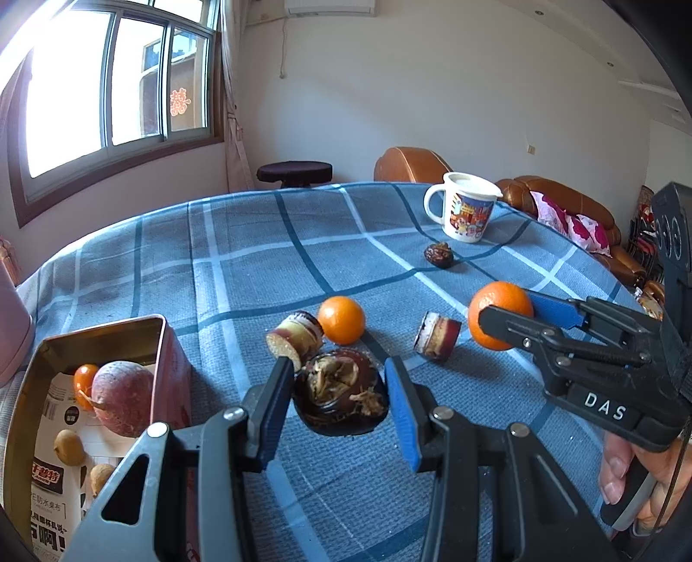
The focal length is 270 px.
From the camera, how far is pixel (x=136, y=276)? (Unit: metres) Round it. It's about 0.25 metres away.
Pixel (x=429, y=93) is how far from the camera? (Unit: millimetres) 1734 millimetres or so.
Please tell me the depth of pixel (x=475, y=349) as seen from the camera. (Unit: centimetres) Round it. It's roughly 20 centimetres from the lens.
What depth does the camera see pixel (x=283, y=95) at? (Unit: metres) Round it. Pixel (x=283, y=95) sits about 1.84 metres away.
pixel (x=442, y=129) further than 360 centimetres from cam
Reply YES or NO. NO.
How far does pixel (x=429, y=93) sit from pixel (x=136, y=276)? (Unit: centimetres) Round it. roughly 254 centimetres
